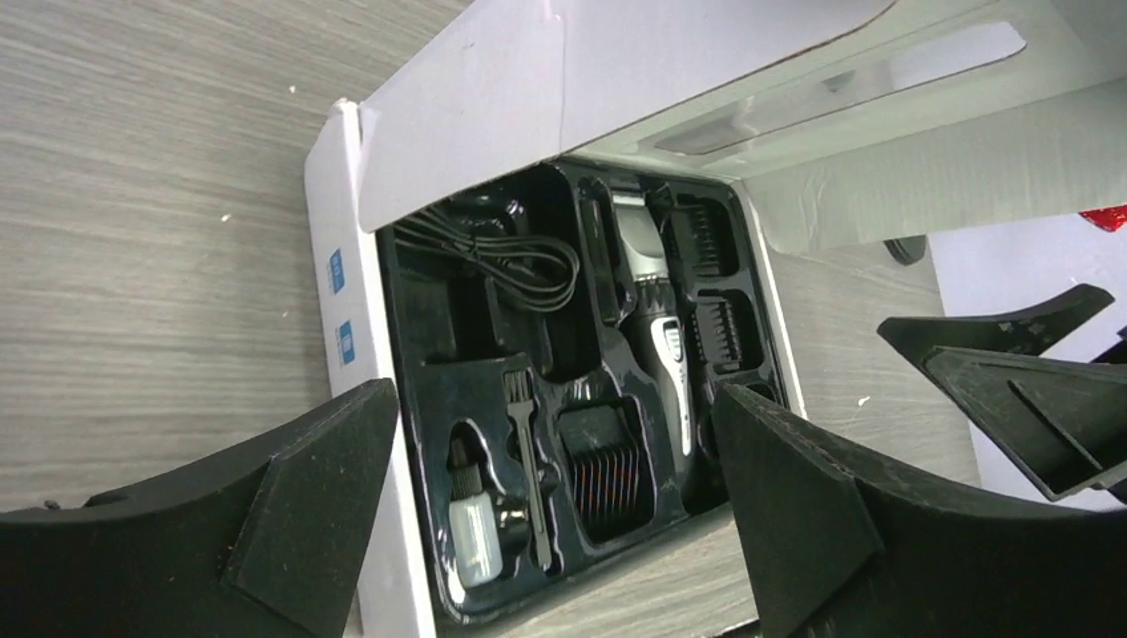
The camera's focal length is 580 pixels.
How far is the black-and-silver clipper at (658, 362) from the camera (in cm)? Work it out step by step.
True size ≈ 16.1 cm
Opposite edges: (628, 194), (680, 485)
Size in pixels = √((680 − 628)² + (485 − 194)²) = 296 px
Depth = focal length × true size / size in pixels = 580 × 16.1 / 296 = 31.5 cm
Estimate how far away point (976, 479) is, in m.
0.701
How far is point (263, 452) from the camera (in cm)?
9.3
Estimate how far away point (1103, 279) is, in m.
0.676
